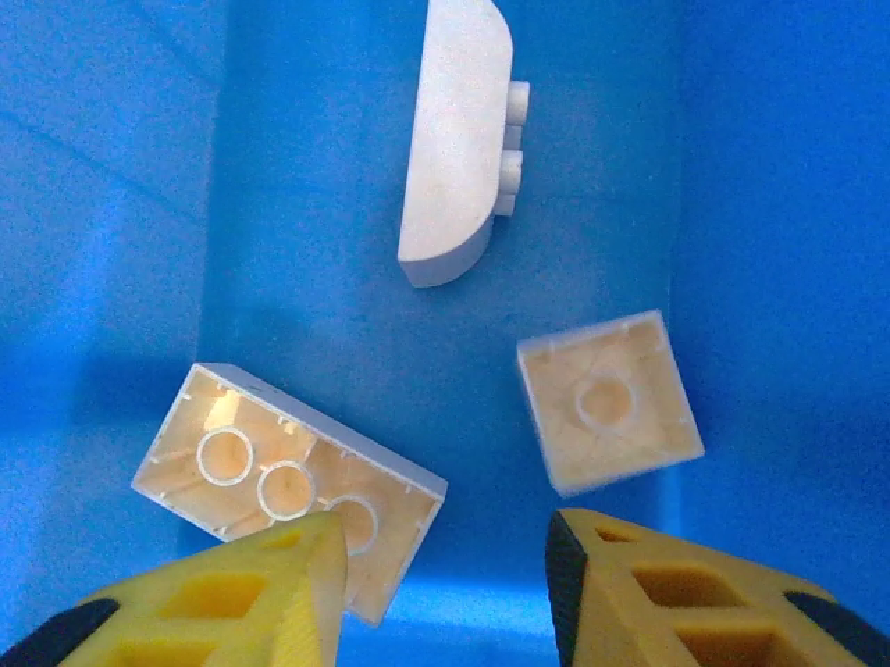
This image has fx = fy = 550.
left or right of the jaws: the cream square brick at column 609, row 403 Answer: right
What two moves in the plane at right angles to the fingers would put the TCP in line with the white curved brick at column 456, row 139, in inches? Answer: right: 0.1 in, up: 2.3 in
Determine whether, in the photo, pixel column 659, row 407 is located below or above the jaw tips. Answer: above
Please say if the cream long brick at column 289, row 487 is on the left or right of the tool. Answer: left
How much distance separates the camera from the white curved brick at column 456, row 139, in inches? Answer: 4.6 in
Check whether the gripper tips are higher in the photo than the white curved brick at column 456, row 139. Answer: no
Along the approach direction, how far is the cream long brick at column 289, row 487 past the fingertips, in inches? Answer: 1.0 in
